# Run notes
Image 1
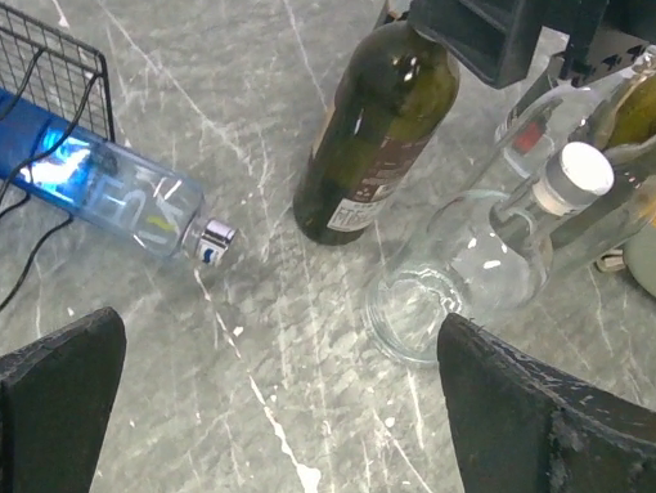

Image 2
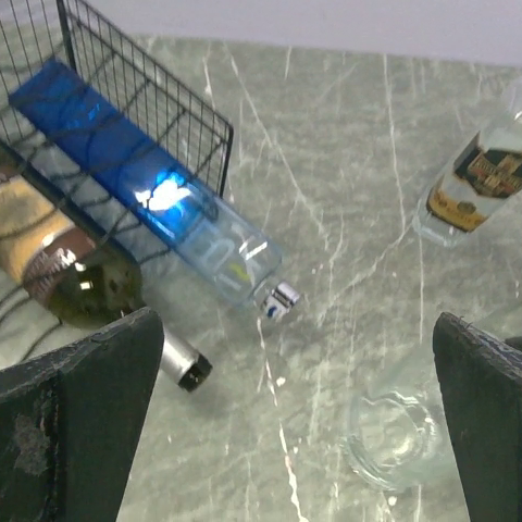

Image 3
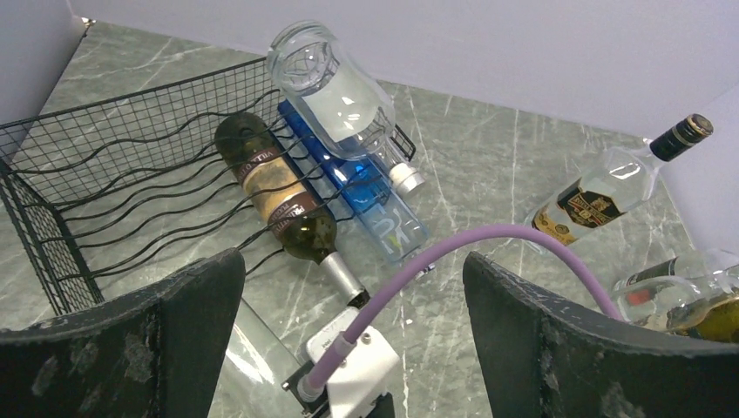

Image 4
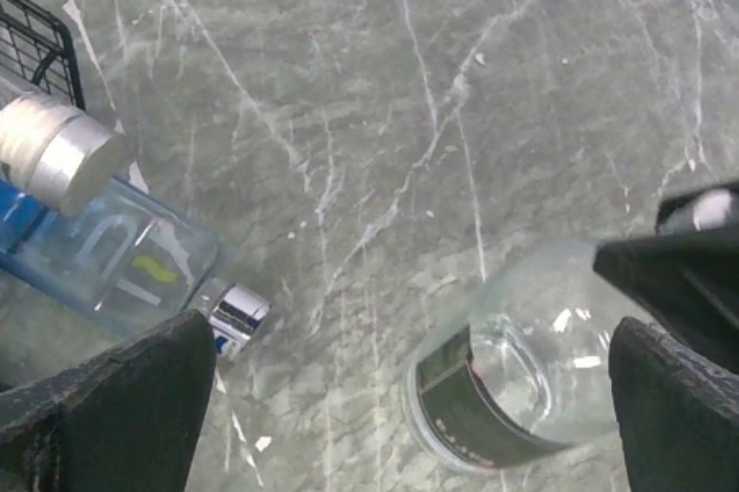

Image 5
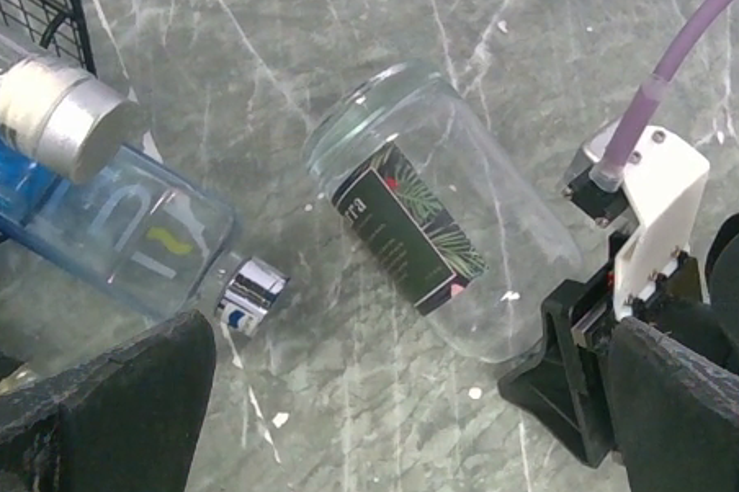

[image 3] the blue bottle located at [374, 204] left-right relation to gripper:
right
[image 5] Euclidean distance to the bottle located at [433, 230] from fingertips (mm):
195
